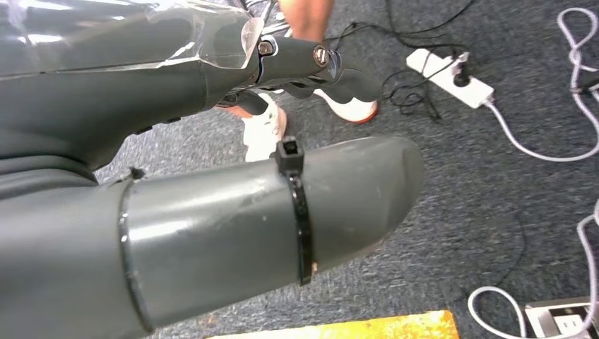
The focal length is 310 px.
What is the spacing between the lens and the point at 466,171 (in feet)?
2.051

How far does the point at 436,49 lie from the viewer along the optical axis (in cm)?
78.0

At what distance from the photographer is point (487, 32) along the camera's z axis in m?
0.760

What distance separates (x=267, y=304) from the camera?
0.637 m

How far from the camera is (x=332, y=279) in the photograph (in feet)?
2.032

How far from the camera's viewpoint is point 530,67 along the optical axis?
684 mm

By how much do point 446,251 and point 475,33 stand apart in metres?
0.564

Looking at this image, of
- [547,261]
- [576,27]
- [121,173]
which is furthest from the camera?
[121,173]

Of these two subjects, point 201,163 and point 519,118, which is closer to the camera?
point 519,118

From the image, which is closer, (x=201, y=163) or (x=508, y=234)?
(x=508, y=234)

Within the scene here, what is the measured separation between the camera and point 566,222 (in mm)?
533

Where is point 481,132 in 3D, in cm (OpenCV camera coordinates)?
(39.0, -7.5, 65.0)

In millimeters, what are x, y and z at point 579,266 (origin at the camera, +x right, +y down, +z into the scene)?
(464, 165, 501)

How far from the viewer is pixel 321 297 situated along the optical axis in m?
0.611

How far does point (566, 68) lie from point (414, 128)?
343 mm

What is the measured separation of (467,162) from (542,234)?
180 mm

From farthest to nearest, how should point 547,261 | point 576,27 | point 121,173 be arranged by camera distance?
point 121,173 > point 576,27 > point 547,261

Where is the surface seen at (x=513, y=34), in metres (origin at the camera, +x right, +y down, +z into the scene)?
(0.520, -0.322, 0.733)

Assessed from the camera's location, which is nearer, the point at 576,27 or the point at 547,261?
the point at 547,261

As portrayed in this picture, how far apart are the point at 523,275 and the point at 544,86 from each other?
0.412 m

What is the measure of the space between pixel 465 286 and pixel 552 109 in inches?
16.35

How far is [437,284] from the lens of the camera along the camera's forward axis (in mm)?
555

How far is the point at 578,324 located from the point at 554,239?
13.2 centimetres
